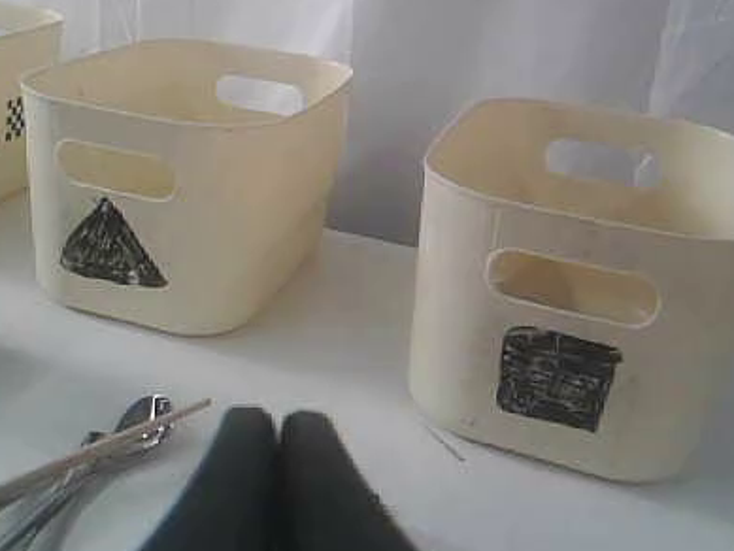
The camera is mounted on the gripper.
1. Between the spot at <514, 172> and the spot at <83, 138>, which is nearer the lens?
spot at <83, 138>
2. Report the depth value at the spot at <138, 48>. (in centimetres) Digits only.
68.5
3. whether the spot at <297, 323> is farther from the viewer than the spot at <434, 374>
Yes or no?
Yes.
